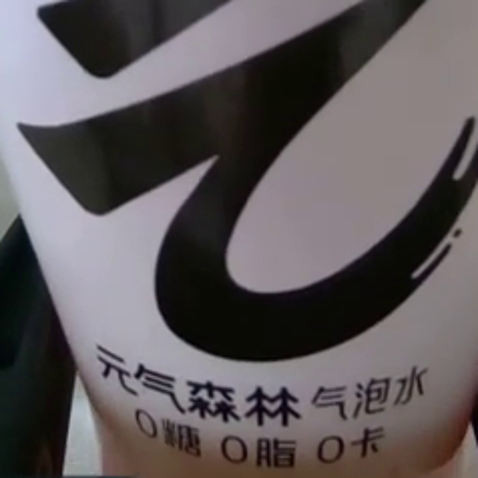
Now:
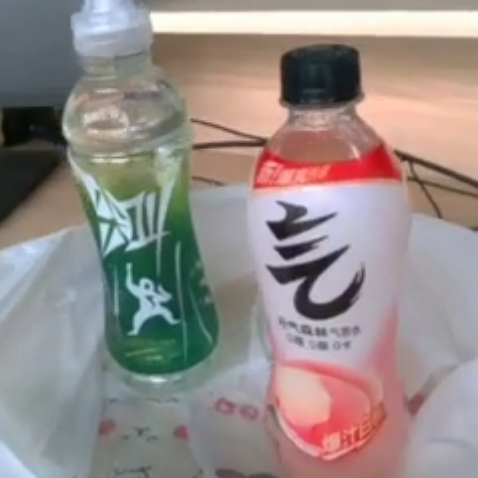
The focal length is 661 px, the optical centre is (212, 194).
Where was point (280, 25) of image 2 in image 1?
out of view
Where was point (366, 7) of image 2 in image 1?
out of view
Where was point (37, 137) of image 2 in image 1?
out of view
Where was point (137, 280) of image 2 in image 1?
out of view
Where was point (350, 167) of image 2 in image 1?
out of view
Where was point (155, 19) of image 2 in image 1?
out of view
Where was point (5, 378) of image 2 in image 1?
out of view
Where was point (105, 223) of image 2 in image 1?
out of view
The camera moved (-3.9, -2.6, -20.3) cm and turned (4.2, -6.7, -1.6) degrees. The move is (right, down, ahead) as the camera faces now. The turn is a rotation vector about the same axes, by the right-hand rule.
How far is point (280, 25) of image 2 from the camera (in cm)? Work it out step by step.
Same point in image 1: out of view, so can't triangulate
Depth ≈ 52.0 cm
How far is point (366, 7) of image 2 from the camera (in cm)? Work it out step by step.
Same point in image 1: out of view, so can't triangulate
Depth ≈ 49.6 cm
